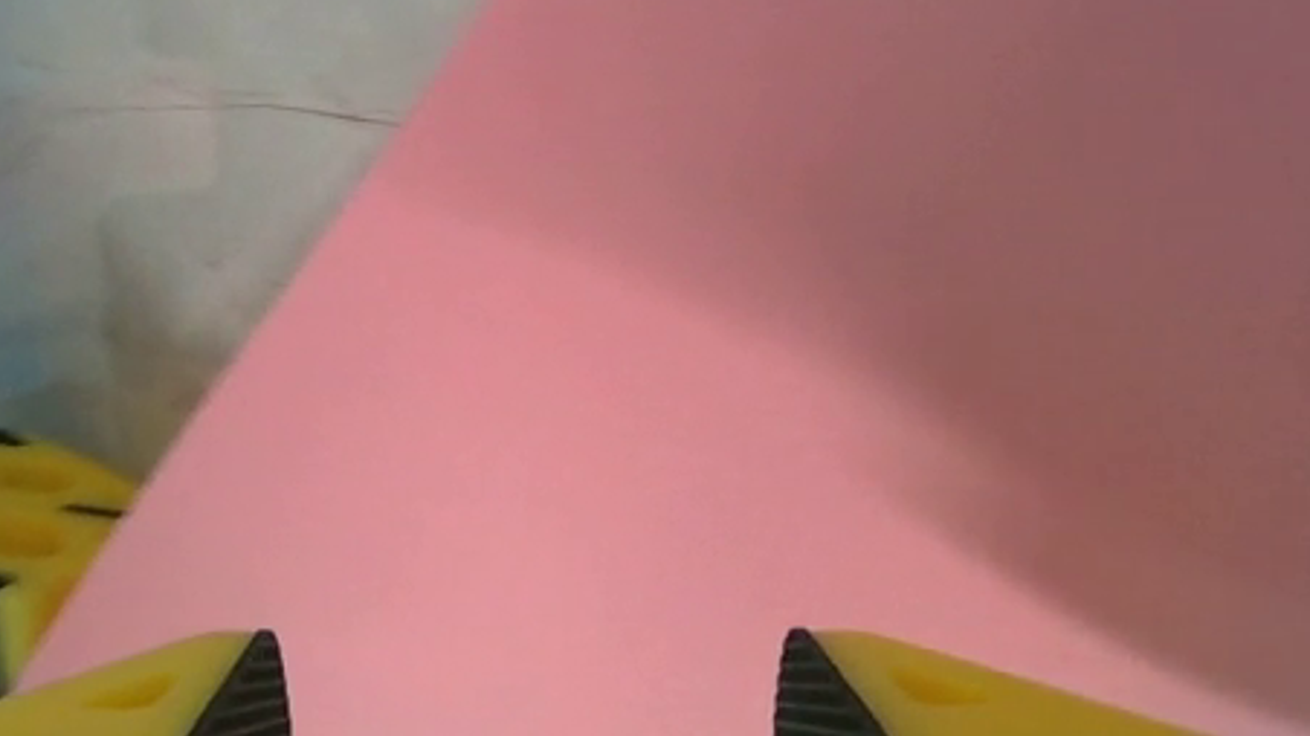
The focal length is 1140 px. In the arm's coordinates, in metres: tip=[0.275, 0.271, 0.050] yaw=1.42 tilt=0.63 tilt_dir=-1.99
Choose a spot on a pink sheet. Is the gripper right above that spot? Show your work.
Pink sheet: pixel (911, 227)
Spot straight below the gripper: (727, 505)
Gap right in the picture ≈ 0.017 m
Gap up in the picture ≈ 0.034 m
Picture right, in the arm's axes = (cos(yaw), sin(yaw)) = (cos(1.42), sin(1.42)) = (0.150, 0.989)
Picture up, in the arm's axes = (-sin(yaw), cos(yaw)) = (-0.989, 0.150)
Move = gap right × picture right + gap up × picture up = 0.017 × (0.150, 0.989) + 0.034 × (-0.989, 0.150) = (-0.031, 0.022) m
Target = tip + move = (0.275, 0.271) + (-0.031, 0.022) = (0.244, 0.293) m
Distance to move = √((-0.031)² + 0.022²) = 0.038 m
Lined up (within 0.02 m)? 0.038 ≥ 0.02, so no
